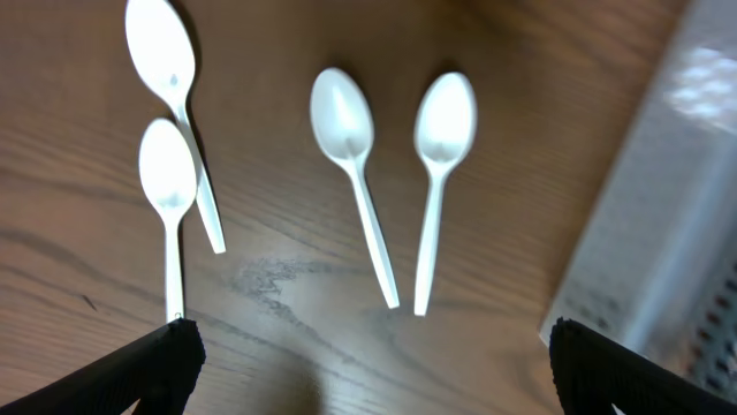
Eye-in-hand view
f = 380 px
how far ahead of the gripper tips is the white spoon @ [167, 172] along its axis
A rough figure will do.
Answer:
The white spoon @ [167, 172] is 0.16 m ahead.
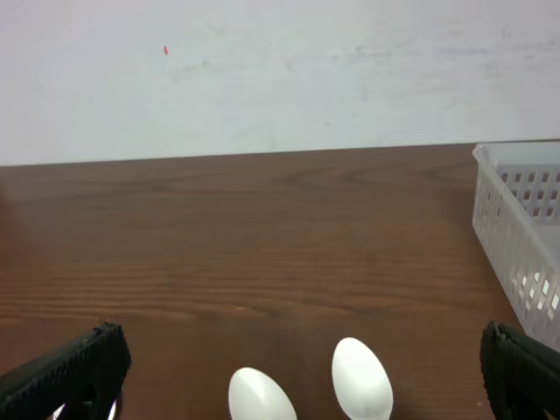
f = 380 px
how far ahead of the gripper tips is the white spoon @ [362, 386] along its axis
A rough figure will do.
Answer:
The white spoon @ [362, 386] is 0.10 m ahead.
